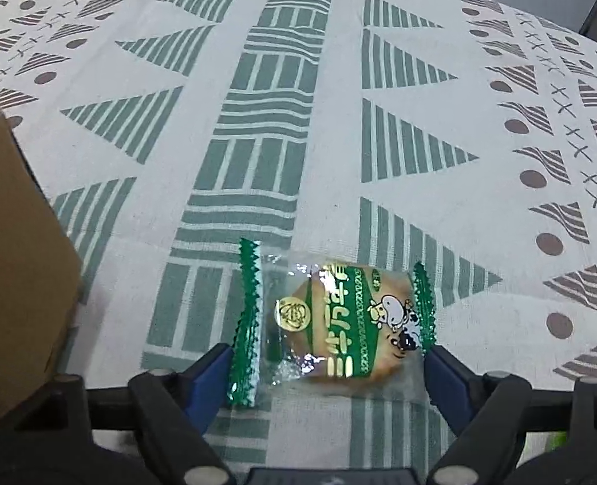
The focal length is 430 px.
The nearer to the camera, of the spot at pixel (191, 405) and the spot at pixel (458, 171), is the spot at pixel (191, 405).
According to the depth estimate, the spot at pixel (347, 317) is 15.5 cm from the camera.
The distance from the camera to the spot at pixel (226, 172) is 20.9 cm.
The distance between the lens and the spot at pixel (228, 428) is 14.0 cm.
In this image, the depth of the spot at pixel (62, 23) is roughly 29.1 cm.
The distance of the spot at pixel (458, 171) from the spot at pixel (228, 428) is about 17.6 cm.
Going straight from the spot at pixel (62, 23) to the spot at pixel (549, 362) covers 42.2 cm.
